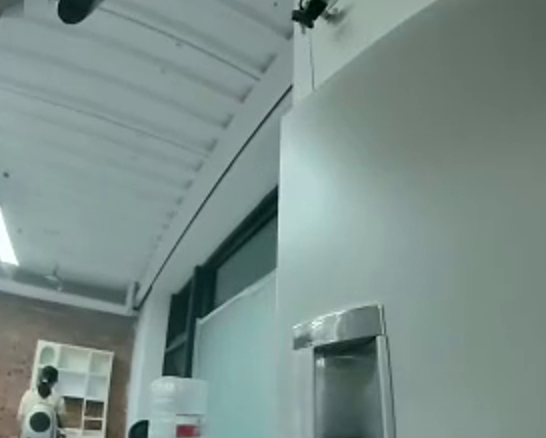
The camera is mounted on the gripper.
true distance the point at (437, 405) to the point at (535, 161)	3.8 inches.
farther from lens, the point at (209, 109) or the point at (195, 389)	The point at (209, 109).
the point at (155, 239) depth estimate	122.5 inches.
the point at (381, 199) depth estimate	5.0 inches.
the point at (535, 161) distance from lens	3.5 inches.
